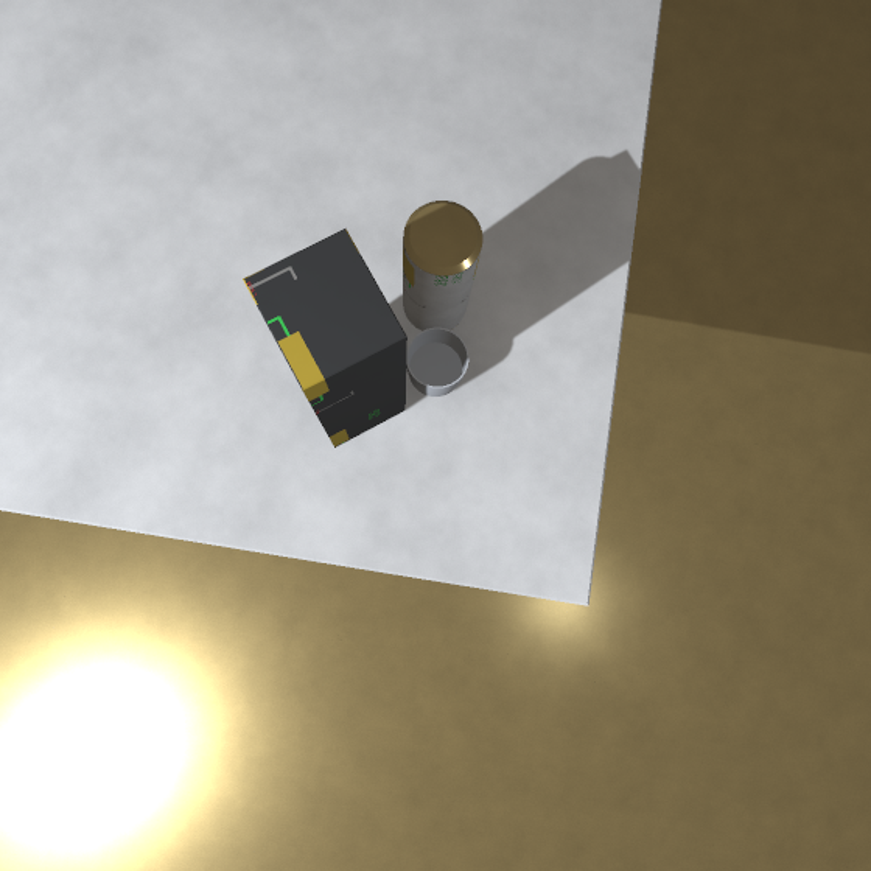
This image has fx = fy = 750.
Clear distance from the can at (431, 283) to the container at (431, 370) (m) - 0.006m
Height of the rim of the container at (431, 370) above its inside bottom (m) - 0.031m
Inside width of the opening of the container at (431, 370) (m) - 0.046m
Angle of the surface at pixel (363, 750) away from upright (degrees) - 90°
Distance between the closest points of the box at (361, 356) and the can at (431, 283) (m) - 0.038m
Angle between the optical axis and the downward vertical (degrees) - 10°
